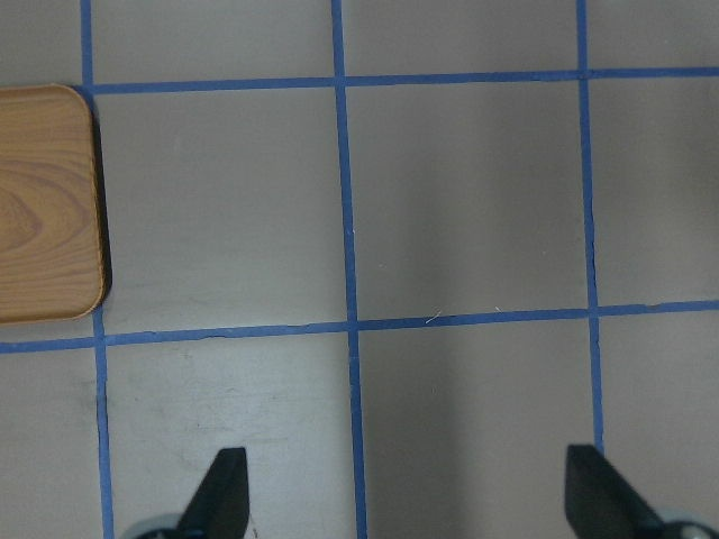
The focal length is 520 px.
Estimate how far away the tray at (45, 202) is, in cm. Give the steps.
Real size ~ 22.3 cm
Opposite edges: (55, 84), (55, 319)
Size in pixels = 319 - 84 = 235 px
Depth = focal length * real size / size in pixels = 520 * 22.3 / 235 = 49.3 cm
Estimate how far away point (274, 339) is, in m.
0.505
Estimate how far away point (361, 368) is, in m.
0.509
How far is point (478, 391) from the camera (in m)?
0.515
